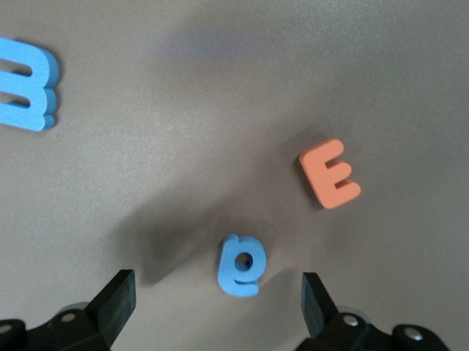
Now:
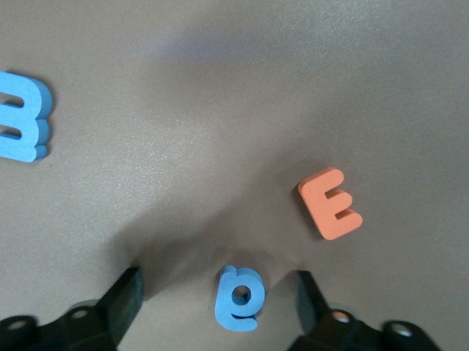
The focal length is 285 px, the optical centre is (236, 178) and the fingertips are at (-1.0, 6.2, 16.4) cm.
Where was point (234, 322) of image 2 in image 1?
[237, 287]
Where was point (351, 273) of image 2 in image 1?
[349, 241]
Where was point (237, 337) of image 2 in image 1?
[239, 303]
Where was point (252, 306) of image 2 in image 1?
[254, 272]
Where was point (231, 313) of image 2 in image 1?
[233, 279]
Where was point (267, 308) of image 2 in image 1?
[268, 275]
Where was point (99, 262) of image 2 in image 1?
[105, 240]
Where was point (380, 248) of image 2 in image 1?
[377, 218]
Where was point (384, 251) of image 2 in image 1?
[381, 221]
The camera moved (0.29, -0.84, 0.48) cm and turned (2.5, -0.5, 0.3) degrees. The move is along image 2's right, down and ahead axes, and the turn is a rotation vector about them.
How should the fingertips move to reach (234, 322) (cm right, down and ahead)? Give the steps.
Match in image 1: (237, 287)
Lens distortion: small
Without the rotation = (237, 287) rotated by (-2.5, 0.5, -0.3) degrees = (240, 302)
Shift in y = 302 - 322 = -20 px
Pixels from centre = 302 - 178 = 124 px
Depth = (focal length × move down - pixels from centre × move ahead) / shift = (285 × (-0.84) - 124 × 0.48) / (-20) = (-239.4 - 59.52) / (-20) = -298.92 / (-20) = 14.9 cm
Right of the camera = (x - centre x) × depth / focal length = (234 - 236) × 14.9 / 285 = -0.1 cm
Down from the camera = (y - centre y) × depth / focal length = (322 - 178) × 14.9 / 285 = 7.5 cm
Offset = (right, down, depth) - fingertips = (-0.1, 7.5, 14.9) - (-1.0, 6.2, 16.4) = (0.9, 1.3, -1.5) cm
Would the fingertips close on that exact spot? maybe
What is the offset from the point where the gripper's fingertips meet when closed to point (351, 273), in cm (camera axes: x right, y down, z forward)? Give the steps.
Match in image 1: (349, 241)
Lens distortion: small
Without the rotation = (349, 241) rotated by (-2.5, 0.5, -0.3) degrees = (353, 254)
Shift in y = 254 - 273 = -19 px
Pixels from centre = 254 - 178 = 76 px
Depth = (focal length × move down - pixels from centre × move ahead) / shift = (285 × (-0.84) - 76 × 0.48) / (-19) = (-239.4 - 36.48) / (-19) = -275.88 / (-19) = 14.5 cm
Right of the camera = (x - centre x) × depth / focal length = (351 - 236) × 14.5 / 285 = 5.9 cm
Down from the camera = (y - centre y) × depth / focal length = (273 - 178) × 14.5 / 285 = 4.8 cm
Offset = (right, down, depth) - fingertips = (5.9, 4.8, 14.5) - (-1.0, 6.2, 16.4) = (6.9, -1.4, -1.9) cm
Would the fingertips close on that exact spot? no
